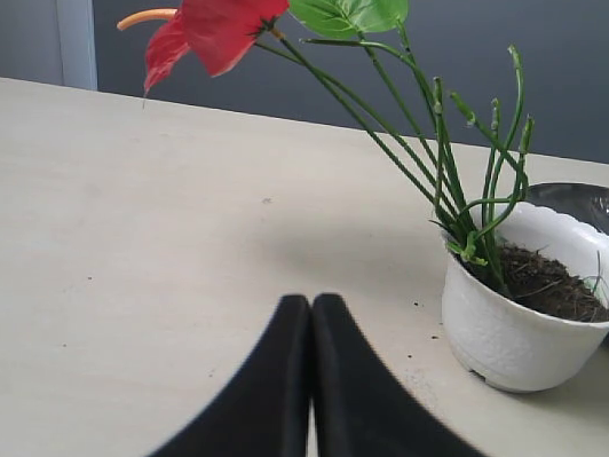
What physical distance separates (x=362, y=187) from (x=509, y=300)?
273mm

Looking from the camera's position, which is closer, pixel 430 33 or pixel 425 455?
pixel 425 455

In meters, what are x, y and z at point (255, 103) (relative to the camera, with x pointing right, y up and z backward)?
(-0.091, 0.232, -1.035)

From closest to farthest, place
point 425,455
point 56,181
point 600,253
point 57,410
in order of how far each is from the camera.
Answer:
point 425,455, point 57,410, point 600,253, point 56,181

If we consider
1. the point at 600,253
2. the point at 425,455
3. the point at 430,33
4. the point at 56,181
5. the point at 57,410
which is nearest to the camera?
the point at 425,455

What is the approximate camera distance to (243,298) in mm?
430

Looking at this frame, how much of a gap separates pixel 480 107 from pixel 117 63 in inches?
26.22

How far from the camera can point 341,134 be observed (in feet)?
2.302

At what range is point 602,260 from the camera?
41.3 centimetres

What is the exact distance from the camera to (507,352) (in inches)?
14.35

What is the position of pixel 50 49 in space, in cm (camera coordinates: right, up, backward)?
(-45.2, 31.9, -99.2)

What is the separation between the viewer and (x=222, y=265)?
1.511 ft

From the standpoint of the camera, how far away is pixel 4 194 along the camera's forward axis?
0.503m

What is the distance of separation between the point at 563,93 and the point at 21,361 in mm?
950

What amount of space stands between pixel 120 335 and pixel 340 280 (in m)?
0.175

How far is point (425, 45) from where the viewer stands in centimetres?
96.8

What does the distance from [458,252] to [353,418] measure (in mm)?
320

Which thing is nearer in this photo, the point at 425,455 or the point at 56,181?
the point at 425,455

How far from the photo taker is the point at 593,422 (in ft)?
1.246

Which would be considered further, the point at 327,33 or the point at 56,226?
the point at 56,226

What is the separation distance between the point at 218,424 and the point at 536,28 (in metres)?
1.025

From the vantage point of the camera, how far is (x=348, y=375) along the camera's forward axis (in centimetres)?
8.5

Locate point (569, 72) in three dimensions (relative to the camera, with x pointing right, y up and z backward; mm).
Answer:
(462, 272, -976)
